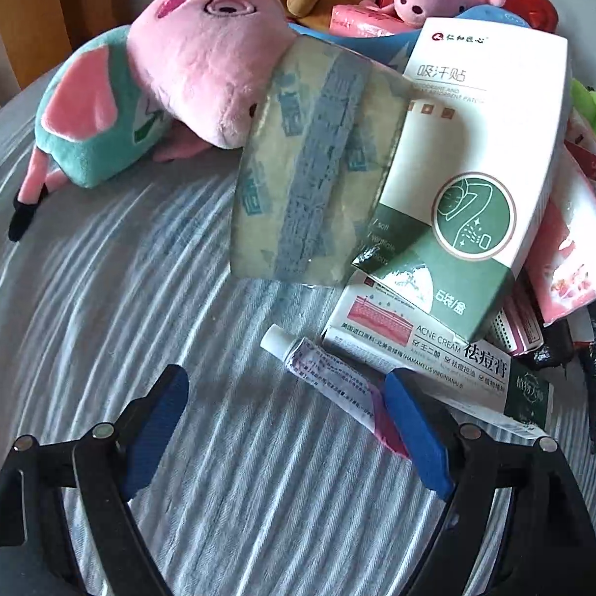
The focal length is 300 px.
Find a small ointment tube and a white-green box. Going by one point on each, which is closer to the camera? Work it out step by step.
Small ointment tube: at (324, 375), depth ≈ 11.3 cm
White-green box: at (471, 168), depth ≈ 8.6 cm
Comparison: 8.6 < 11.3
Closer: white-green box
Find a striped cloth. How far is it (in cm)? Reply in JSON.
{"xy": [87, 330], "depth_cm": 12.0}
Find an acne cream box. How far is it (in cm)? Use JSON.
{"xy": [446, 359], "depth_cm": 10.9}
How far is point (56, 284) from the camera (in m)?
0.128
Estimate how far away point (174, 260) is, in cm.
14.0
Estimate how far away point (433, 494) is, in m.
0.098
